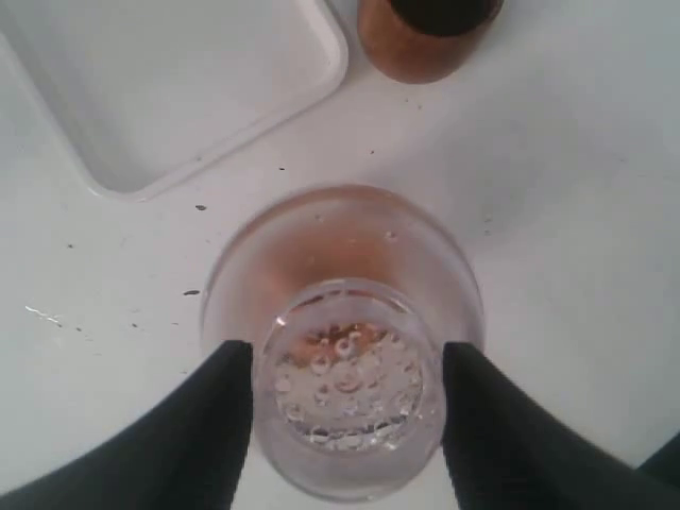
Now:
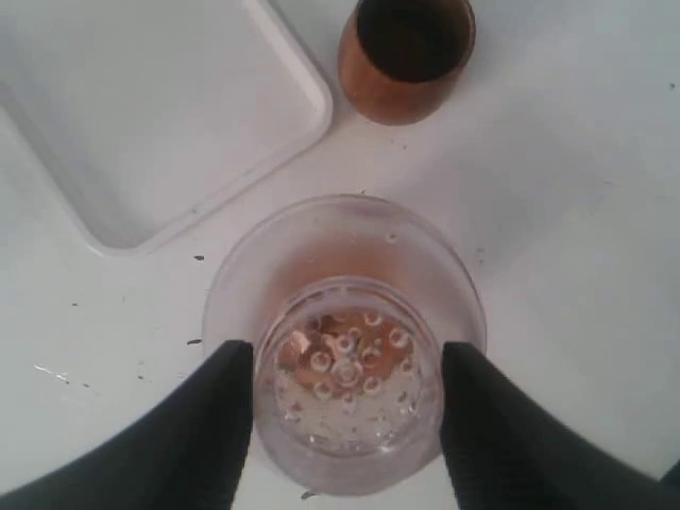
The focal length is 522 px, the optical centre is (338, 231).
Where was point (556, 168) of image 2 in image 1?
[572, 141]
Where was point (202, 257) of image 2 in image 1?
[204, 207]
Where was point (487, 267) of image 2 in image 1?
[493, 237]
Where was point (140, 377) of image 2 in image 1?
[134, 325]
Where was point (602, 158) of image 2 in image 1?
[620, 134]
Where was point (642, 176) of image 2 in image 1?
[657, 156]
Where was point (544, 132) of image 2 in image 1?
[563, 102]
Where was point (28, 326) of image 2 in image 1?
[21, 265]
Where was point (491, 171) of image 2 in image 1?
[505, 139]
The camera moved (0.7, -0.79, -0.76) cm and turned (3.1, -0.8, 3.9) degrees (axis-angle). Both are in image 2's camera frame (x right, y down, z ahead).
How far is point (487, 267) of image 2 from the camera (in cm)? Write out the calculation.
In image 1: (493, 237)
Lens distortion: small
Without the rotation = (493, 237) rotated by (-3.1, 0.8, -3.9) degrees = (502, 254)
Parallax in x = 502 - 487 = 15 px
Pixels from centre = 502 - 338 = 164 px
Depth = (focal length · move right - pixels from centre · move ahead) / parallax = (522 · 0.7 - 164 · (-0.76)) / 15 = (365.4 - (-124.64)) / 15 = 490.04 / 15 = 32.7 cm
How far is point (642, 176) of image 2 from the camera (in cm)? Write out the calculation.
In image 1: (657, 156)
Lens distortion: small
Without the rotation = (657, 156) rotated by (-3.1, 0.8, -3.9) degrees = (660, 162)
Parallax in x = 660 - 642 = 18 px
Pixels from centre = 660 - 338 = 322 px
Depth = (focal length · move right - pixels from centre · move ahead) / parallax = (522 · 0.7 - 322 · (-0.76)) / 18 = (365.4 - (-244.72)) / 18 = 610.12 / 18 = 33.9 cm
